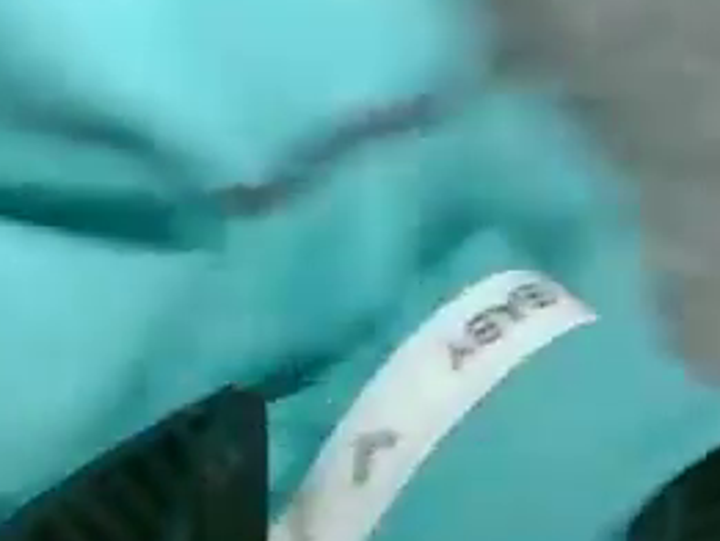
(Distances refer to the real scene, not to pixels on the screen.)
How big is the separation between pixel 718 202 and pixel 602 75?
0.020 m

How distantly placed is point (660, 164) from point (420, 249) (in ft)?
0.095

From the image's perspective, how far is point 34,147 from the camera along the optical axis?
0.125 meters

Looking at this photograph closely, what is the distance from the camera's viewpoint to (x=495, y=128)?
12.6 centimetres

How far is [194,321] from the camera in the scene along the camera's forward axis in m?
0.131

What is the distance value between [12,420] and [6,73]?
0.122 feet

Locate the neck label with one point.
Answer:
(401, 420)

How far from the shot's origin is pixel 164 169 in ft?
0.412

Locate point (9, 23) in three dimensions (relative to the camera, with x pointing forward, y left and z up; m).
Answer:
(0.119, 0.034, 0.024)

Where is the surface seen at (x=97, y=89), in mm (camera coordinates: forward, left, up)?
(121, 26, 18)

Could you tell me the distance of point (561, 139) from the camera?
0.131 m

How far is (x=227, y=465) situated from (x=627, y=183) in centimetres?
5.4

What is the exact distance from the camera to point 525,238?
12.9 centimetres

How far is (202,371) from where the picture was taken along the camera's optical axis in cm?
13.3

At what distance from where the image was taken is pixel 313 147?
0.125 meters
